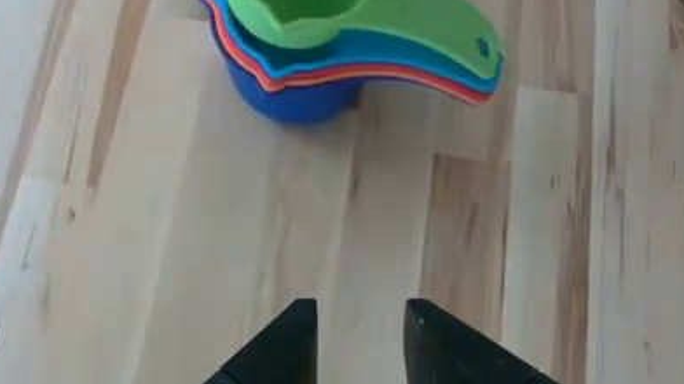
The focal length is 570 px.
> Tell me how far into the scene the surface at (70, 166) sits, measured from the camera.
307 millimetres, roughly.
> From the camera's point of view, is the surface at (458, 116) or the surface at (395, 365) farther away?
I think the surface at (458, 116).
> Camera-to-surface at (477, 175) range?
It's about 318 millimetres away.
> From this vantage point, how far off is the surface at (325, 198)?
The surface at (325, 198) sits about 309 millimetres away.
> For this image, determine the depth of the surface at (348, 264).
298 millimetres or so.
